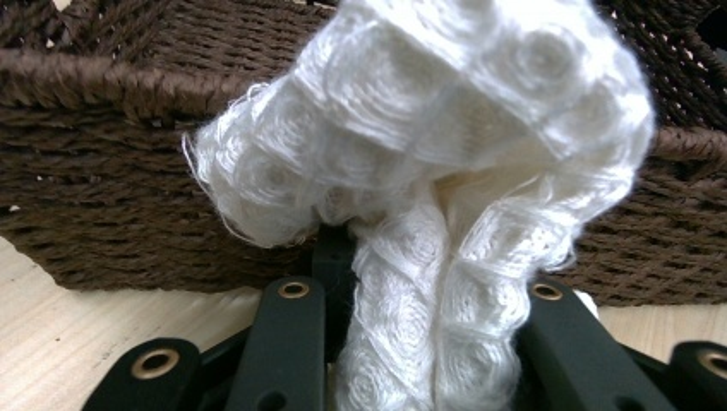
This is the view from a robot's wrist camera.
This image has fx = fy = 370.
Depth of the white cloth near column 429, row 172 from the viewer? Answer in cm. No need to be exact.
~7cm.

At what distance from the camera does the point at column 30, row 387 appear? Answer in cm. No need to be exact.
~15cm.

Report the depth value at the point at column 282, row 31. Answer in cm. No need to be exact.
~30cm.

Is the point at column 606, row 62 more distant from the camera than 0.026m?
Yes.

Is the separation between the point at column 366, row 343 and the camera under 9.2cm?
Yes.

